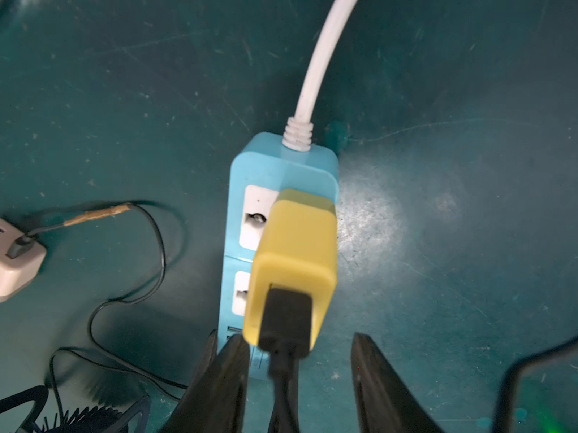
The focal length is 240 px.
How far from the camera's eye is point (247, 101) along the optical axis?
12.5 centimetres

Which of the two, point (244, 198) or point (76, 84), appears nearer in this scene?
point (244, 198)

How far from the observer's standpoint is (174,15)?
0.112m

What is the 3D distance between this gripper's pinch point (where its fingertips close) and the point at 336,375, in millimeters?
158

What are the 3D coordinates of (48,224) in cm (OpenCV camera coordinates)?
(-17.9, 0.6, 18.3)

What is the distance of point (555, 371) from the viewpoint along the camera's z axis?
0.187 metres

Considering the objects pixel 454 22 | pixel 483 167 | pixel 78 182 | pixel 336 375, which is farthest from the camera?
pixel 336 375

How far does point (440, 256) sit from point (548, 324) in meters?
0.097

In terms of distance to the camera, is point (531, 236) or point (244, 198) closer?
point (244, 198)

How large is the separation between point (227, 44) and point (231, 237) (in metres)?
0.087

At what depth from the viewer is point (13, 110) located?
0.146 metres

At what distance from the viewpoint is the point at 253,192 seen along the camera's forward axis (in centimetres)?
11.1

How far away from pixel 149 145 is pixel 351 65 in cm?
12.0

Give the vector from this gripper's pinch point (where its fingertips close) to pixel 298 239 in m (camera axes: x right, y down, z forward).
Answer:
(0.002, -0.042, -0.011)

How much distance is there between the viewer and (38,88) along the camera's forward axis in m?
0.138

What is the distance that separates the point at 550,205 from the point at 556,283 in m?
0.057

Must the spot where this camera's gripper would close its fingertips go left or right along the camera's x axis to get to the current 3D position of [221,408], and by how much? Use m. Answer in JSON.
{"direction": "left", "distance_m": 0.021}

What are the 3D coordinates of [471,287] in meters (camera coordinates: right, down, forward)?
(0.121, 0.044, 0.161)

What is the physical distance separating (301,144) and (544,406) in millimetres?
296

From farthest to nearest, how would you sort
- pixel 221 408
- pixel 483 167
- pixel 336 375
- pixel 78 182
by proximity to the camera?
pixel 336 375
pixel 78 182
pixel 483 167
pixel 221 408

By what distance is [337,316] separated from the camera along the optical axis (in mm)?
188

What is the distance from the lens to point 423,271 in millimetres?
159

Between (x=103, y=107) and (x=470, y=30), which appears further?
(x=103, y=107)

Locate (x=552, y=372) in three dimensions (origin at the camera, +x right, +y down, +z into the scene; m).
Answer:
(0.205, 0.113, 0.188)

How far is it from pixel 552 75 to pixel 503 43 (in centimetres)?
2.7

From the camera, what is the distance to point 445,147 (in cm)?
12.3

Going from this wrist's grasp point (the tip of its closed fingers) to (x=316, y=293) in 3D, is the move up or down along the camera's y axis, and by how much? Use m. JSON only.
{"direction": "up", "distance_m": 0.025}
